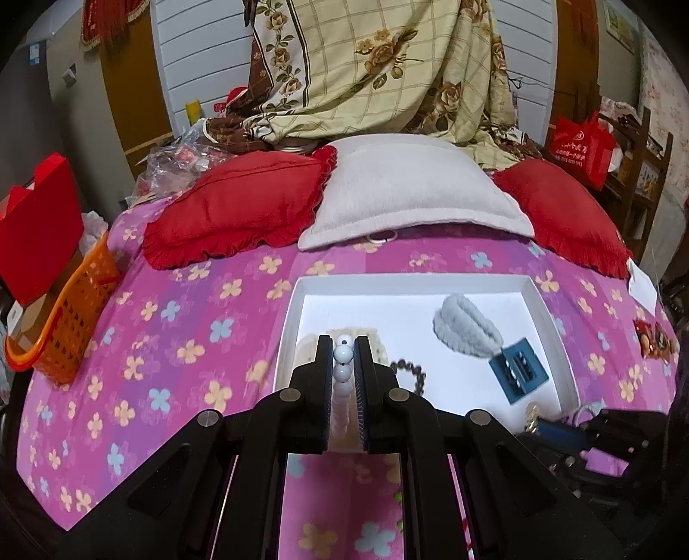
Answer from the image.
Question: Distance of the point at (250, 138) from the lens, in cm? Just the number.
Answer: 70.3

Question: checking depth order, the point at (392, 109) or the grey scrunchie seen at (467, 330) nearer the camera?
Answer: grey scrunchie seen at (467, 330)

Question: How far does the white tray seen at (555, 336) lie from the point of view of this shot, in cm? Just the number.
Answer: 25.1

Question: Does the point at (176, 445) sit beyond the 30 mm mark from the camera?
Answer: Yes.

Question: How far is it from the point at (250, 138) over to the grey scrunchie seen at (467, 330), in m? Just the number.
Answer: 0.782

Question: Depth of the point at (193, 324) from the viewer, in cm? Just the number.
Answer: 33.8

